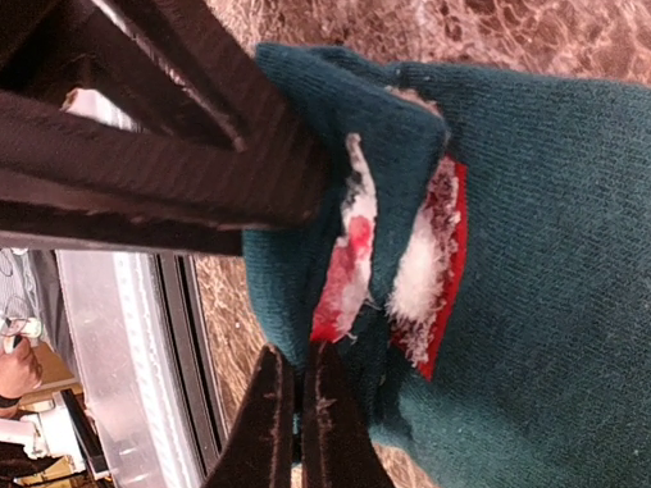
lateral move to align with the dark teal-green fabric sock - 41 mm right
